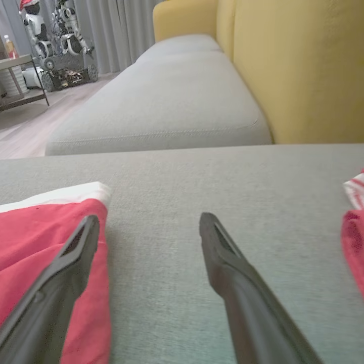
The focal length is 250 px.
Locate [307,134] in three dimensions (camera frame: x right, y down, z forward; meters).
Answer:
(0.234, -0.089, 0.515)

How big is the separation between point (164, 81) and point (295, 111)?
452 mm

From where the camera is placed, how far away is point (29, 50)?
320.1 centimetres

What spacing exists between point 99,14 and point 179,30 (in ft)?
4.542

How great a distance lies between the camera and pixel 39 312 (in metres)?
0.058

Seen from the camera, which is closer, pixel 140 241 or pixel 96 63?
pixel 140 241

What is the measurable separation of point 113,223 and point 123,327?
10.6cm

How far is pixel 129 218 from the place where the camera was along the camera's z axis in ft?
0.801

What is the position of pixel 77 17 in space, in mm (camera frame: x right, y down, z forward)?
(-1241, -1955, 2928)

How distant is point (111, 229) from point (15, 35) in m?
4.094

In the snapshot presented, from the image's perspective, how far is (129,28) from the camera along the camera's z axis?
129.58 inches

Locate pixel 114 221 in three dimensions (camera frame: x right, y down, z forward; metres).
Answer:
(-0.068, 0.040, 0.241)

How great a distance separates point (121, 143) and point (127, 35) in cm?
336.4

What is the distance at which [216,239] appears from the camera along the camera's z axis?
0.093 metres

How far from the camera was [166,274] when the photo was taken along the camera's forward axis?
187 millimetres

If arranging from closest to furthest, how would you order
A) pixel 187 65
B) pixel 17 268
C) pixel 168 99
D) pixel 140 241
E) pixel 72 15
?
pixel 17 268
pixel 140 241
pixel 168 99
pixel 187 65
pixel 72 15

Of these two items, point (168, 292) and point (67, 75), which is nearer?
point (168, 292)

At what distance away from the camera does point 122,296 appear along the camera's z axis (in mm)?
173

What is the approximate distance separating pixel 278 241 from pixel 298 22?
0.443 metres

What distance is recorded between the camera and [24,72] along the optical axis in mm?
3045

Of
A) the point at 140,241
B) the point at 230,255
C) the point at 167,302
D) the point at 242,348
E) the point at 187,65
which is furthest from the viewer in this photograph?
the point at 187,65

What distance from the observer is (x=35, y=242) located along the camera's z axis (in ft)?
0.521
